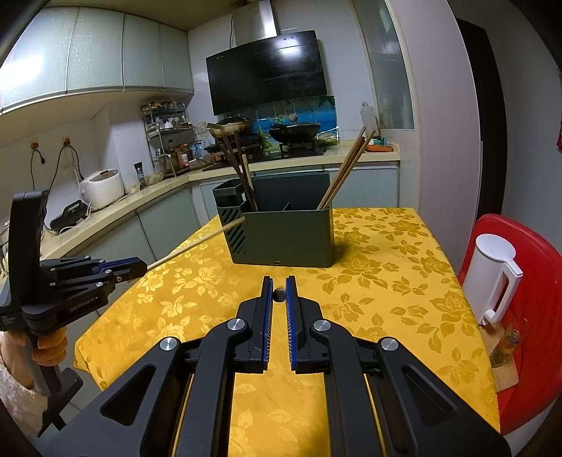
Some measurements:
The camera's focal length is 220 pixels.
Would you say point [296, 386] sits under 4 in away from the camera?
no
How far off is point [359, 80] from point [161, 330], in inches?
66.9
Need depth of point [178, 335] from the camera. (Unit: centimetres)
27.9
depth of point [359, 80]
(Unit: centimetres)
118.4
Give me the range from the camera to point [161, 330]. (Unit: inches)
11.4
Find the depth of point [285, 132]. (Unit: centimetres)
110.5
